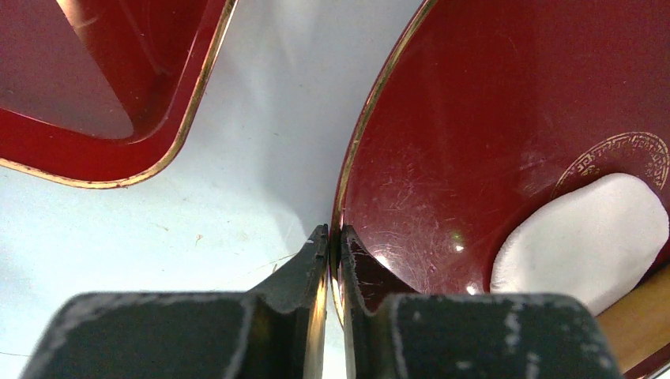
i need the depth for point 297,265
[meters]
0.097 m
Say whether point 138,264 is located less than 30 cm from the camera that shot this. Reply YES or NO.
YES
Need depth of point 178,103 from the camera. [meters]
0.110 m
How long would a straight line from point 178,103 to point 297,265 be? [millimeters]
65 mm
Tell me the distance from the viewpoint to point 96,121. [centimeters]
11.5 cm
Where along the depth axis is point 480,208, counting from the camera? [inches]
6.3 in
